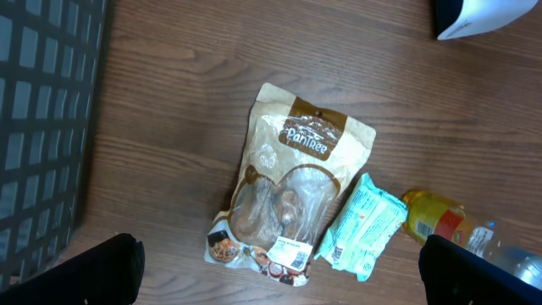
The PanTree snack bag at pixel column 309, row 144 or the white barcode scanner: which is farther from the fingertips of the gripper? white barcode scanner
Should the teal packet go down or up in the frame in order to reach the white barcode scanner? up
Which way — left or right — should the gripper slide to line up with the teal packet? right
